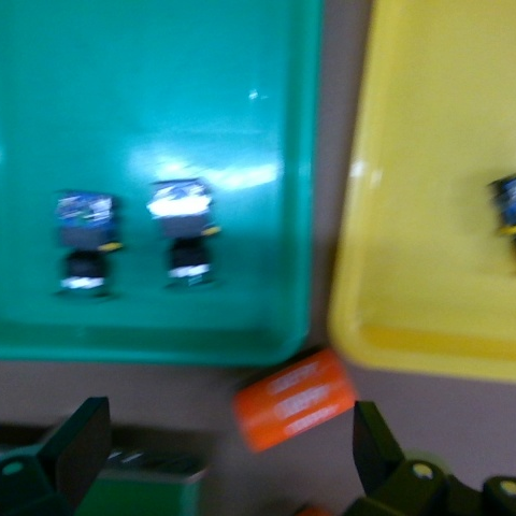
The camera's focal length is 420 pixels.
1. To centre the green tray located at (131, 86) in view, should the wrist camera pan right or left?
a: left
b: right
a
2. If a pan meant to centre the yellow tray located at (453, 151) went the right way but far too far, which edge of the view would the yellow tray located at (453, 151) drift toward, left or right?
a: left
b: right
a
